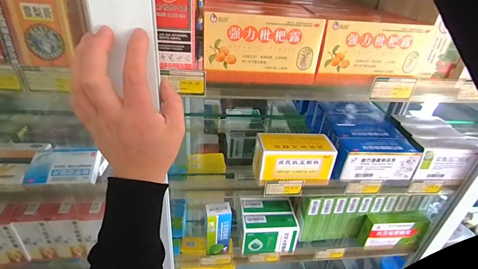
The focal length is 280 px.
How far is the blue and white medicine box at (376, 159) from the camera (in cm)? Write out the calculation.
Opposite edges: (336, 158), (420, 159)
Real span ≈ 16.2 cm
Apparent span = √((420 - 336)² + (159 - 158)²) = 84 px
Depth = focal length · real span / apparent span = 280 · 16.2 / 84 = 54.0 cm
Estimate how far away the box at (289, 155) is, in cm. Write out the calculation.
Opposite edges: (252, 159), (335, 159)
Real span ≈ 15.8 cm
Apparent span = 335 - 252 = 83 px
Depth = focal length · real span / apparent span = 280 · 15.8 / 83 = 53.3 cm
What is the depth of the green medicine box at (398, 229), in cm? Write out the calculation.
Opposite edges: (359, 231), (428, 227)
Real span ≈ 16.3 cm
Apparent span = √((428 - 359)² + (231 - 227)²) = 69 px
Depth = focal length · real span / apparent span = 280 · 16.3 / 69 = 66.1 cm
